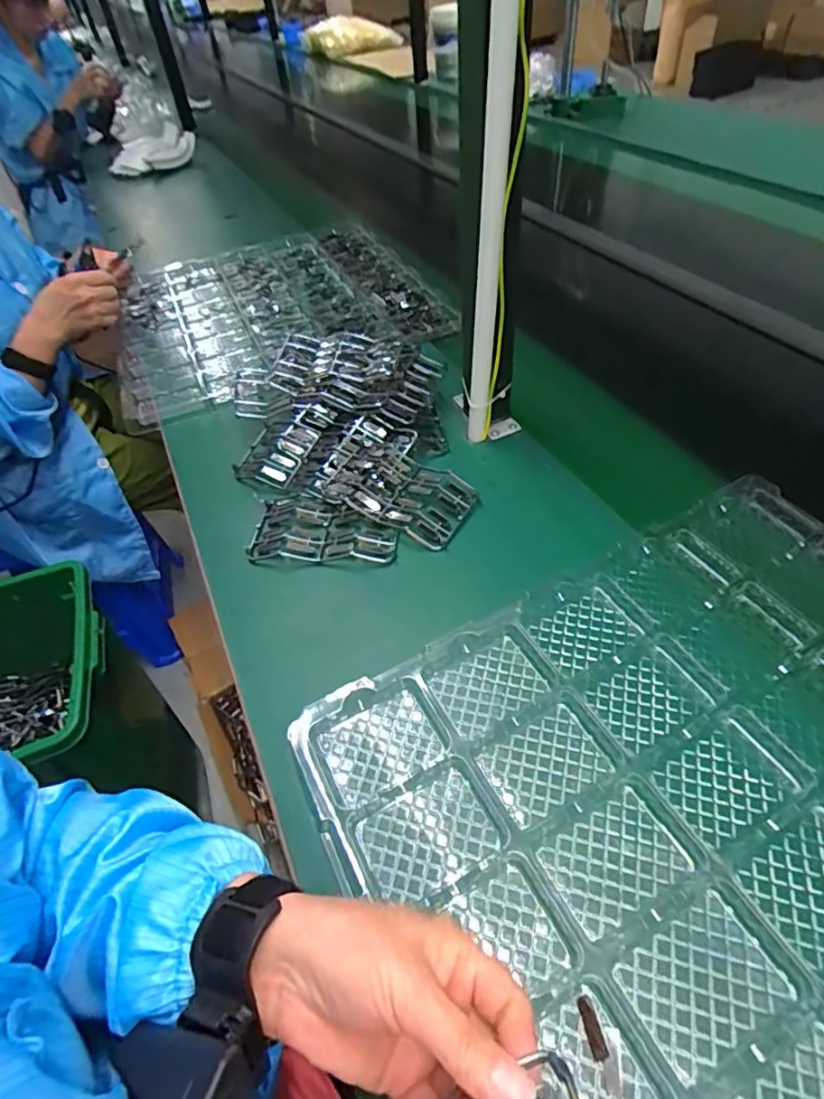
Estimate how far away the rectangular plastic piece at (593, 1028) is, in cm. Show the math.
Edge pixels: (582, 994), (603, 1063)
Actual size ≈ 3.9 cm
Size in pixels = √((603 − 582)² + (1063 − 994)²) = 72 px
Focal length ≈ 560 px
Depth = focal length × actual size / size in pixels = 560 × 3.9 / 72 = 30.3 cm
